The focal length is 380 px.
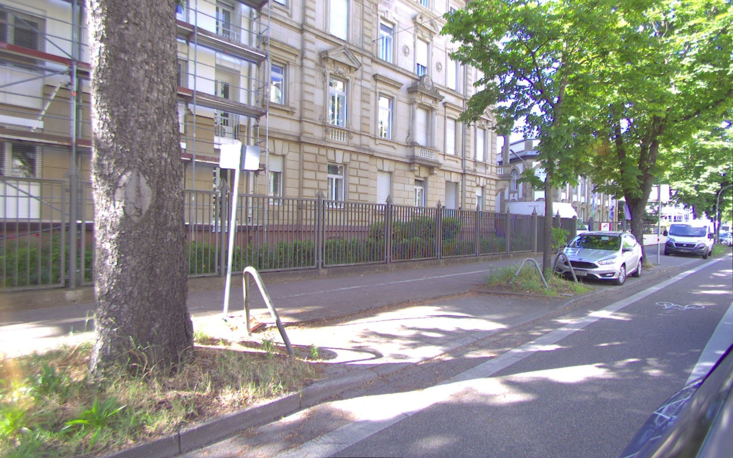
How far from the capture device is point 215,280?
774 cm

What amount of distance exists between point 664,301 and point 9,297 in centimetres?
1220

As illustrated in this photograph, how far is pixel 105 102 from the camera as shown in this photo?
9.59ft

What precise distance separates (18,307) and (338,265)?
22.5 ft

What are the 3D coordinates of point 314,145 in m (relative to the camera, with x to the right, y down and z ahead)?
(-2.06, -3.29, 16.46)

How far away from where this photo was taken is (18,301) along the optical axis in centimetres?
579

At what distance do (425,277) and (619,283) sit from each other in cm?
563

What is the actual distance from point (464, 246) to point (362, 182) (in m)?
6.04

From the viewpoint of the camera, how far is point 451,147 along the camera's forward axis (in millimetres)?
23836

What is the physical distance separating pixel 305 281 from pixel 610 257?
8575 mm

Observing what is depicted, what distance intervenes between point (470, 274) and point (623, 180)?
9.36m

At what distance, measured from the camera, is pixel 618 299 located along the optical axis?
8425 mm

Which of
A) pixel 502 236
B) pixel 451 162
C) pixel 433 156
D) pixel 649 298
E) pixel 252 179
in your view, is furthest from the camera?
pixel 451 162

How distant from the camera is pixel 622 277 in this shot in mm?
10537

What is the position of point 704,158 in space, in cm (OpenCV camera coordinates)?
(2359, -437, 2608)

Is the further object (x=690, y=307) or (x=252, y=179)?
(x=252, y=179)

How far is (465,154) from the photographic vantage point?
2448 cm

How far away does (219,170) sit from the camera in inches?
575

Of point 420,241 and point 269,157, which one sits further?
point 269,157

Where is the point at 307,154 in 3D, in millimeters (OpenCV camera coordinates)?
(-2323, -2910, 16206)

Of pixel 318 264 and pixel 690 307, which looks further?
pixel 318 264

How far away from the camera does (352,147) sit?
1773 cm

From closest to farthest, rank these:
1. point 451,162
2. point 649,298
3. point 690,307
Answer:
point 690,307
point 649,298
point 451,162
